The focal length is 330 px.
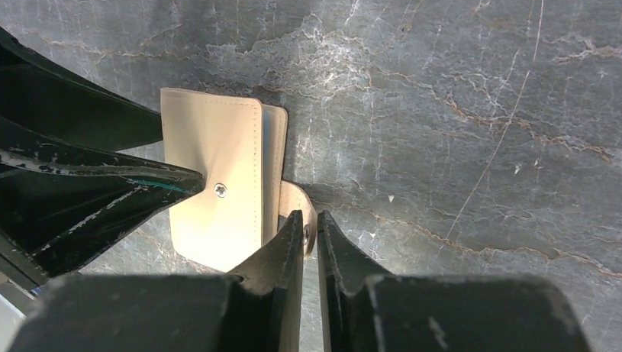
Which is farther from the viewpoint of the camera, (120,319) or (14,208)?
(14,208)

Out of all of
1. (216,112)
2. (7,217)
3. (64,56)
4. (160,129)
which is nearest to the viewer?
(7,217)

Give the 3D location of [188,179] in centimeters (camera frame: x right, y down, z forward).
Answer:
(-6.4, 0.2, 17.4)

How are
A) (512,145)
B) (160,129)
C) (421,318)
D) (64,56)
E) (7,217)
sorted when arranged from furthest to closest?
(64,56) → (160,129) → (512,145) → (7,217) → (421,318)

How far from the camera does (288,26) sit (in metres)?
0.165

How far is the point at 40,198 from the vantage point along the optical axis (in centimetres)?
13.0

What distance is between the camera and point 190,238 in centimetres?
21.1

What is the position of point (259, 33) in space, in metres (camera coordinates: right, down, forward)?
(-0.027, -0.074, 0.173)

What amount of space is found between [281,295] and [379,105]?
119 millimetres

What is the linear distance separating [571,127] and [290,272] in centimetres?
12.8

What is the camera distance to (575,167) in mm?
134

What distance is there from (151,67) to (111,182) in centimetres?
9.6

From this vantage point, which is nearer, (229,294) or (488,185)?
(229,294)

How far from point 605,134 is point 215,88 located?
0.610 feet

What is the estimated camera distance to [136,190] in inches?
6.11

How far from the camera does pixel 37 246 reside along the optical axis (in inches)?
5.14

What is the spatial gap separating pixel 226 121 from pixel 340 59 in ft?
0.215

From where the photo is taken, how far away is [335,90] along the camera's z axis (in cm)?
16.5

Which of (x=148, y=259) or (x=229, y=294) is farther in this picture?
(x=148, y=259)

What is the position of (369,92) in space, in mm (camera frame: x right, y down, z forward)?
(28, -40, 158)

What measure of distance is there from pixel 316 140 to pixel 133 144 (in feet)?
0.372

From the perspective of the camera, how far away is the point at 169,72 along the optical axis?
20.3 centimetres

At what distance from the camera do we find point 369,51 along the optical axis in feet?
0.502
